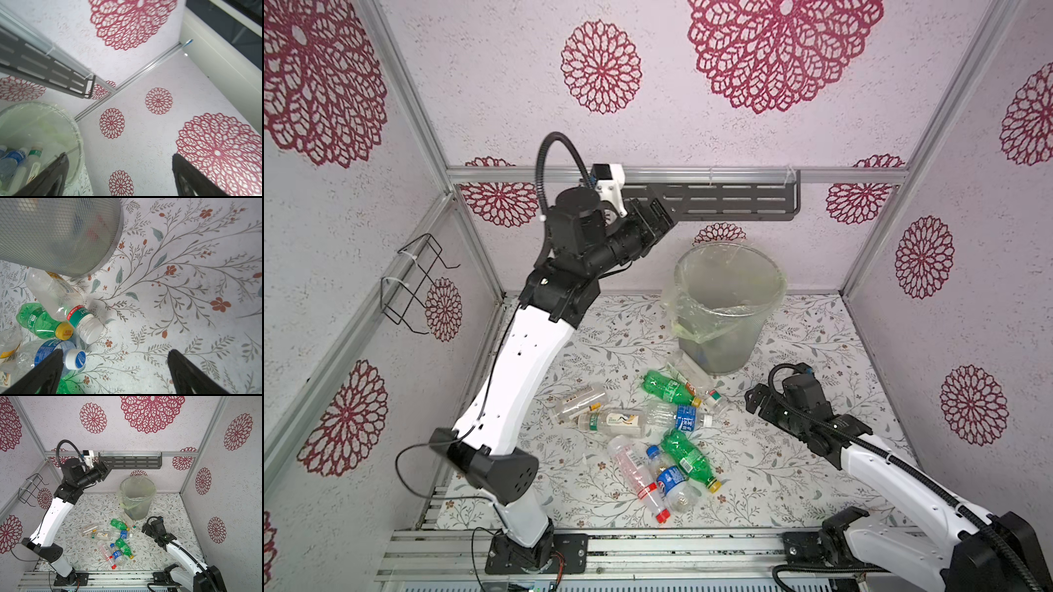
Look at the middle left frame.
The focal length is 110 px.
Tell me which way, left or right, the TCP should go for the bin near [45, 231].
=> Left.
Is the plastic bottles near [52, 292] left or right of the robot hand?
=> Left.
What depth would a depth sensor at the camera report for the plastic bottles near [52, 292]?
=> 0.211 m.
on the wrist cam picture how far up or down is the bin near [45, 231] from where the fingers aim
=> 0.090 m up.
